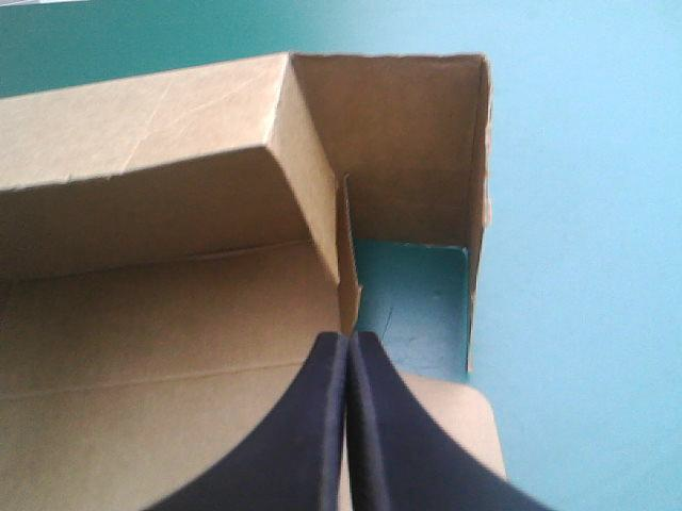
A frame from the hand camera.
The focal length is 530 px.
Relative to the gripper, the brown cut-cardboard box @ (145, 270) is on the left.
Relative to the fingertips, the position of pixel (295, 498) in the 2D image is lower.
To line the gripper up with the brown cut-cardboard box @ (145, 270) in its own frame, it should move 16 centimetres to the left and 11 centimetres down.
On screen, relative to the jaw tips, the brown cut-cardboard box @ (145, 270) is higher.
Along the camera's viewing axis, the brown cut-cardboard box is 42 centimetres out.
